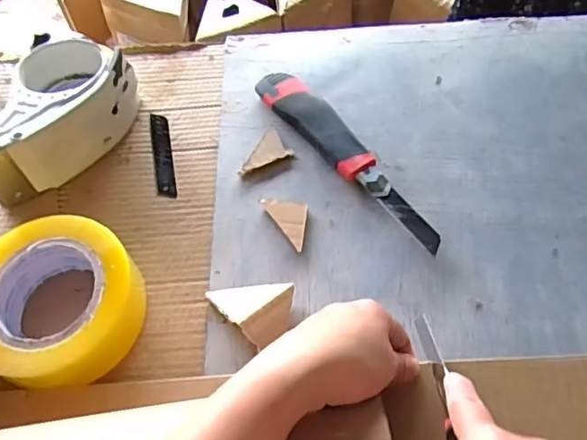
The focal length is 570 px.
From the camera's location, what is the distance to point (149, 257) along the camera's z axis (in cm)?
46.8

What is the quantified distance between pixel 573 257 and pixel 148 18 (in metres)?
1.003

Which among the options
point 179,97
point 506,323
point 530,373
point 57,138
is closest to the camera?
point 530,373

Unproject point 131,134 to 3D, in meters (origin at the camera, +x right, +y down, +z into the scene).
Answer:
(-0.150, -0.079, 0.530)

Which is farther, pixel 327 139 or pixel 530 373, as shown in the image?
pixel 327 139

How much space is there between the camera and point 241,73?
55.0 centimetres

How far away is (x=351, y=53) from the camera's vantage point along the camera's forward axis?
1.855 feet

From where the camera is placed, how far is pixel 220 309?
16.74 inches

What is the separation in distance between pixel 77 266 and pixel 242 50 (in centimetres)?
26.4

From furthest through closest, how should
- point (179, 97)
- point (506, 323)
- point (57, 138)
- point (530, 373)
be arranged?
point (179, 97)
point (57, 138)
point (506, 323)
point (530, 373)

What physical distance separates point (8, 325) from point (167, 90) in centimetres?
25.9

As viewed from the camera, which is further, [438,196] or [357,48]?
[357,48]

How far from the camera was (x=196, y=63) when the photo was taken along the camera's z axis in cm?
57.0

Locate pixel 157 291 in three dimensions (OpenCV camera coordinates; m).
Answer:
(-0.109, 0.057, 0.455)

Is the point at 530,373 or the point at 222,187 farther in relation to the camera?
the point at 222,187

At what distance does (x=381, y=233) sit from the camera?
1.529ft

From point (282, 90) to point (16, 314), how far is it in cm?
29.1

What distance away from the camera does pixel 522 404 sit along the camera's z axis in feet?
1.204

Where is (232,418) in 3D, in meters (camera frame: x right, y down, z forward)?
(-0.027, 0.089, 0.255)

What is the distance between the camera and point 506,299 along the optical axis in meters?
0.433

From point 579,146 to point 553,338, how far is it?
18.0cm

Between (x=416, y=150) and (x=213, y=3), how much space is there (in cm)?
85.3

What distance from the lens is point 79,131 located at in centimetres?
48.4
